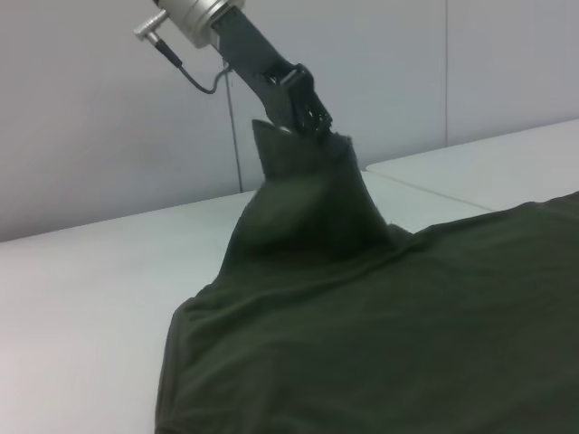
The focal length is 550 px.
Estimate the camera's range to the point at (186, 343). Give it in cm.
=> 40.8 centimeters
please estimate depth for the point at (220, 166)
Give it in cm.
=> 83.4 centimeters
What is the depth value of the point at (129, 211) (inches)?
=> 31.2 inches
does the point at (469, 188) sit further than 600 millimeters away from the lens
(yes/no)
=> Yes
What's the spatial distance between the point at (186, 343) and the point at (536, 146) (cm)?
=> 73.2 centimeters
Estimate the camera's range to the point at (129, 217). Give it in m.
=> 0.760 meters
